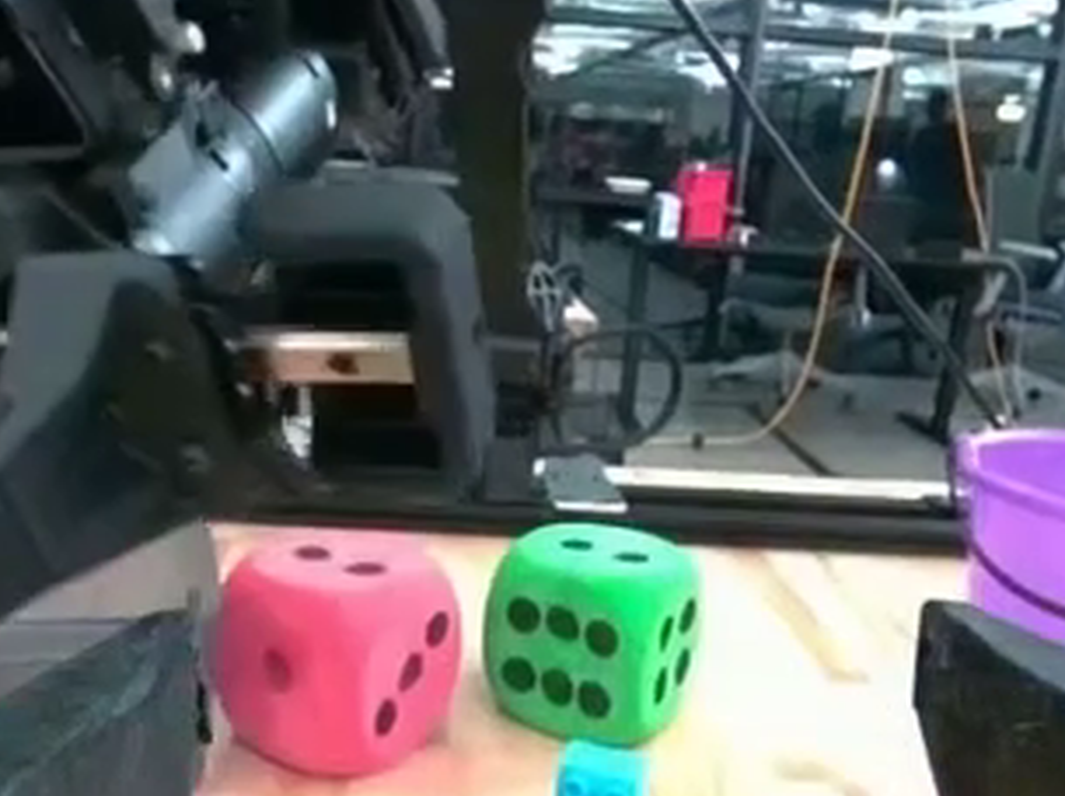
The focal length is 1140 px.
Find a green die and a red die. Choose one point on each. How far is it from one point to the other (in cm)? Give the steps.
Green die: pixel (595, 588), depth ≈ 48.6 cm
Red die: pixel (336, 609), depth ≈ 44.7 cm
Difference across the image ≈ 10.5 cm
Depth difference = 48.6 - 44.7 = 3.9 cm
Straight-line distance = √(difference across the image² + depth difference²) = √(10.5² + 3.9²) = 11.2 cm
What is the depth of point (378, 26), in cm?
31.8
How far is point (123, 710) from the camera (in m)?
0.09
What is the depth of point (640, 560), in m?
0.52
